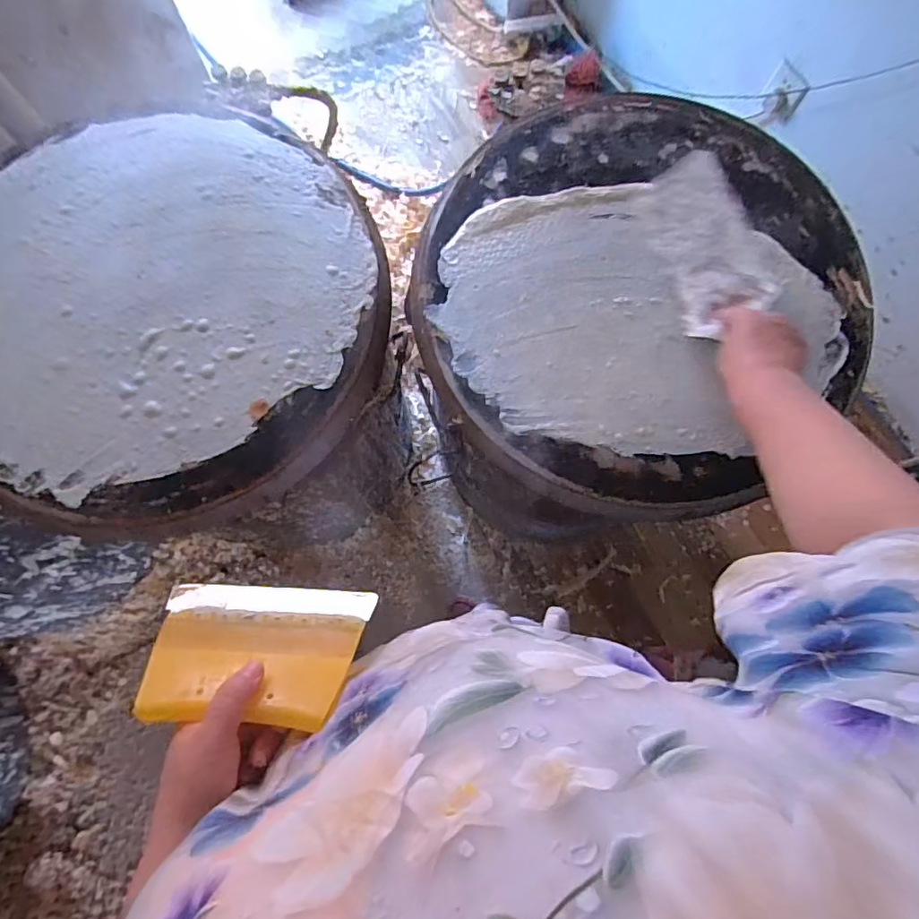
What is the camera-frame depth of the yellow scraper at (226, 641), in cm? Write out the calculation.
Edges: (133, 714), (377, 595)
Physical span parallel to the image plane ~ 20.6 cm
Apparent span = sqrt((377 - 133)**2 + (714 - 595)**2) = 271 px
Focal length ~ 540 px
Depth = focal length * physical span / apparent span = 540 * 20.6 / 271 = 41.0 cm
